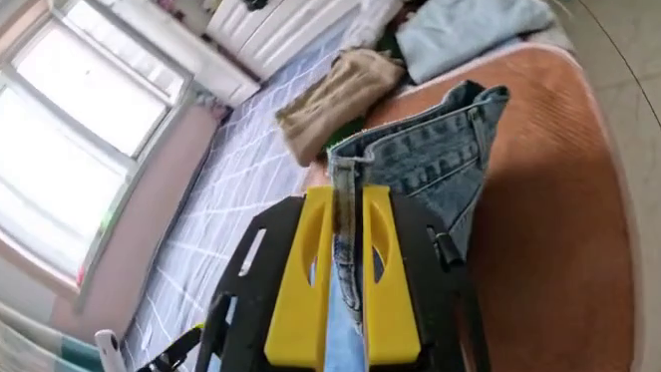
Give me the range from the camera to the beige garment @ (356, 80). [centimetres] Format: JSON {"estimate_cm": 74.2}
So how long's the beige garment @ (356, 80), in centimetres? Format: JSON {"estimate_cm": 36.2}
